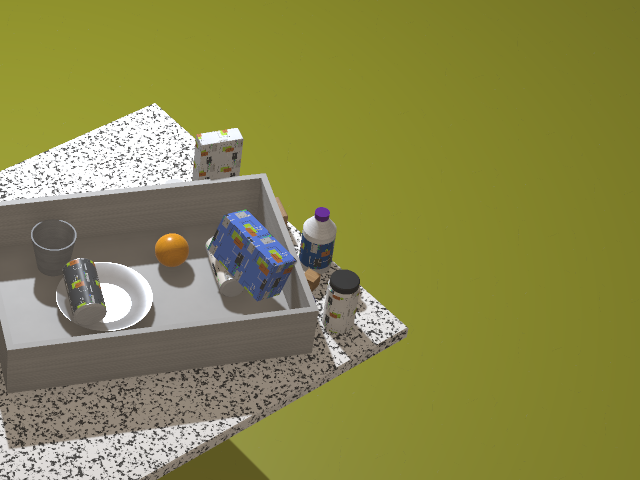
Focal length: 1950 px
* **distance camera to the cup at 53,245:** 3.94 metres
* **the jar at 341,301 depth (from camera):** 3.82 metres
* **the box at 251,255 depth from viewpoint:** 3.84 metres
